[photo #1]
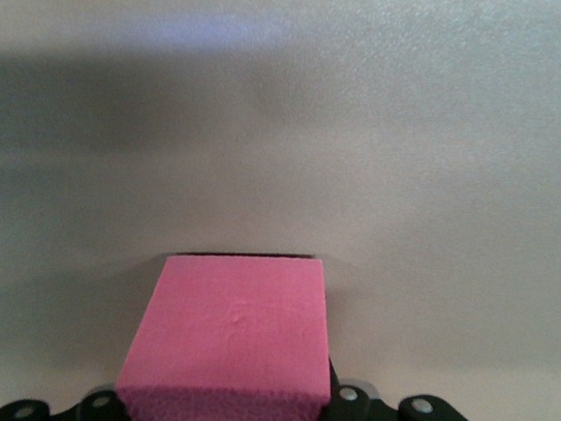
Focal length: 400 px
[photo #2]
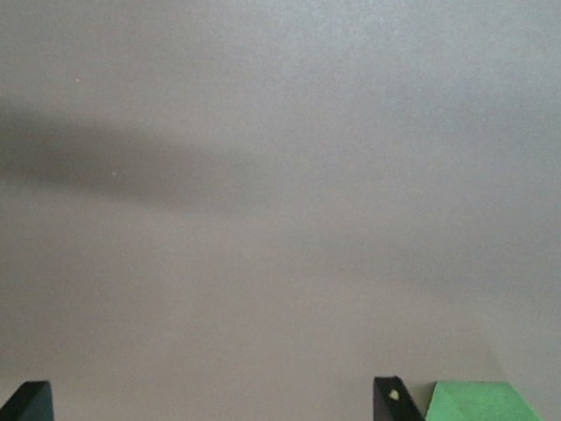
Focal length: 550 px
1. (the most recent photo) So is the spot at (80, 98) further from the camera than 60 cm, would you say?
no
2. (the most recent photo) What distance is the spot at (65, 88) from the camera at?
27.9 cm
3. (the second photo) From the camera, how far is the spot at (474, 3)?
30.1 cm
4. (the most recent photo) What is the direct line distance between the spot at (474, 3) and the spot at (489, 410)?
27.0 cm
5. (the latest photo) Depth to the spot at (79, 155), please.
29.4 cm
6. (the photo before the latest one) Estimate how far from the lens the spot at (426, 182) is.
14.7 cm
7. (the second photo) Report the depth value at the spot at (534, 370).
41.6 cm
